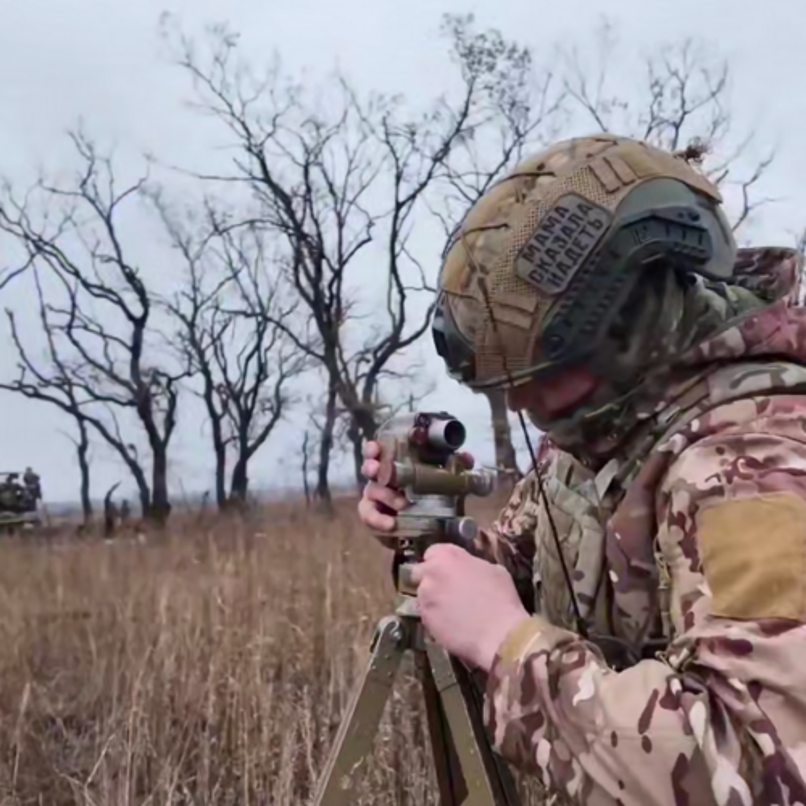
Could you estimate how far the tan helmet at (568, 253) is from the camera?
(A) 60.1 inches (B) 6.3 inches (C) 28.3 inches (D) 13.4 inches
(A) 60.1 inches
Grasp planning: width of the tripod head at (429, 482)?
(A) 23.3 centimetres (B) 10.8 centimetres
(B) 10.8 centimetres
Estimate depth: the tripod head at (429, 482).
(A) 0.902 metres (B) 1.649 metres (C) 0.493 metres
(B) 1.649 metres
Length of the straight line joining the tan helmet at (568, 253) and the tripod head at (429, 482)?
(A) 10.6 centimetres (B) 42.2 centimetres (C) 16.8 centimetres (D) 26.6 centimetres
(D) 26.6 centimetres
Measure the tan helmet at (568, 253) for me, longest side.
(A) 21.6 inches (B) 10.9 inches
(B) 10.9 inches
